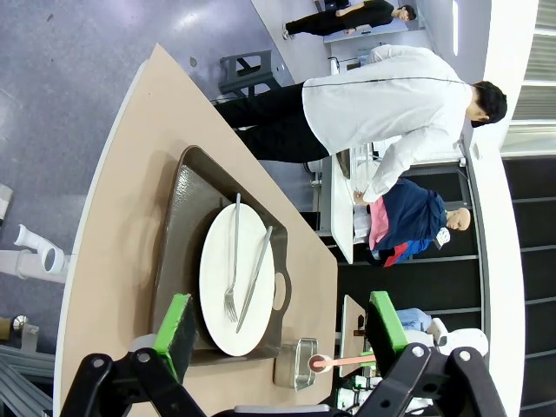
The distance between the camera and the surface at (524, 122) comes out to 4176 mm.
The surface at (53, 38) sits 901 mm from the camera.
From the viewpoint of this photo, the surface at (148, 304) is 343 mm away.
The surface at (206, 298) sits 427 mm from the camera.
Between the surface at (21, 108) and the surface at (235, 167), the greater distance from the camera belongs to the surface at (21, 108).
